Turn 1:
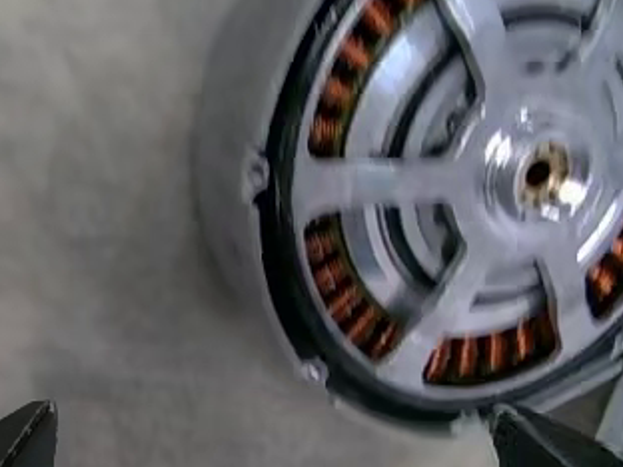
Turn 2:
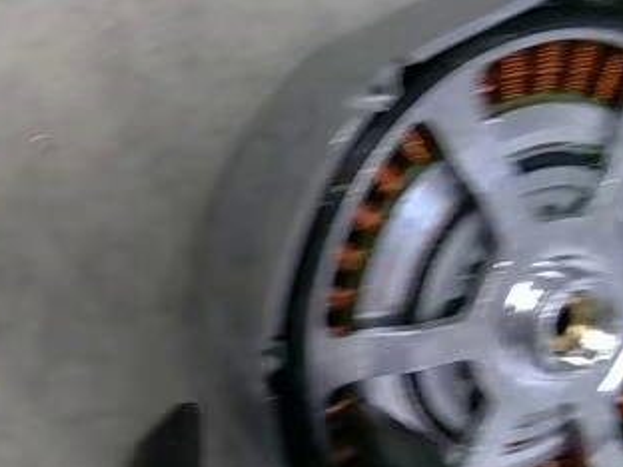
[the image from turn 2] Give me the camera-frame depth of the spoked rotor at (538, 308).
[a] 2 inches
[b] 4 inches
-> b
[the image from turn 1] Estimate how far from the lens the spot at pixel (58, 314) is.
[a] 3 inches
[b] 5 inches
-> b
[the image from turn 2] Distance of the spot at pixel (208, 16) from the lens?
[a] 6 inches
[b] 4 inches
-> b
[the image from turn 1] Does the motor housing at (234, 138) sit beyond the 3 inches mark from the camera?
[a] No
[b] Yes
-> b
